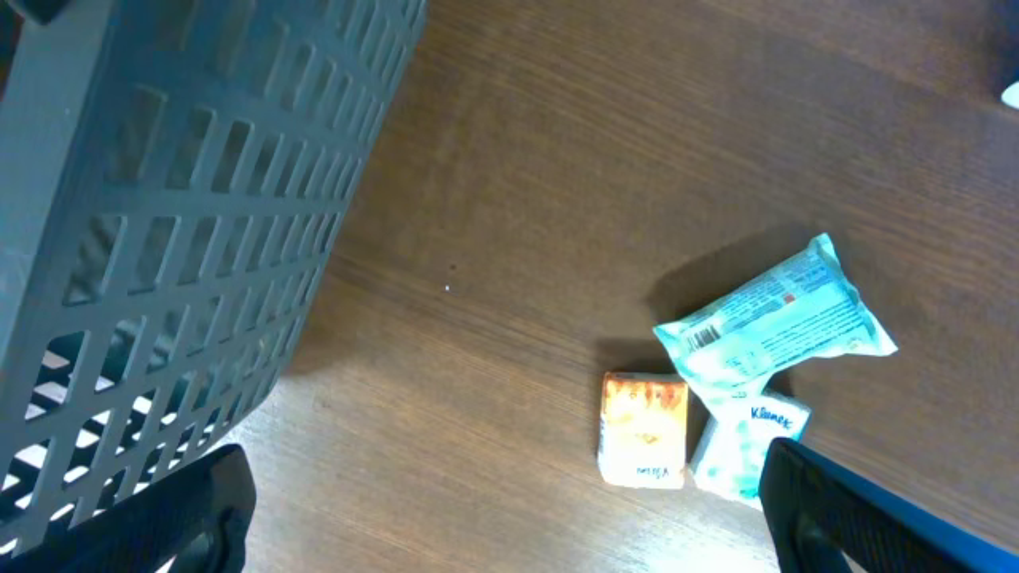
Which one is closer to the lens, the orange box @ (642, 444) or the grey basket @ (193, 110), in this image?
the grey basket
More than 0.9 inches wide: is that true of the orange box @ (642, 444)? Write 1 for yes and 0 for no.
1
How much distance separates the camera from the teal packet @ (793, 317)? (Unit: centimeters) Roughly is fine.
32 centimeters
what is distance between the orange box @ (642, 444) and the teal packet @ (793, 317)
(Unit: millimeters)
126 millimeters
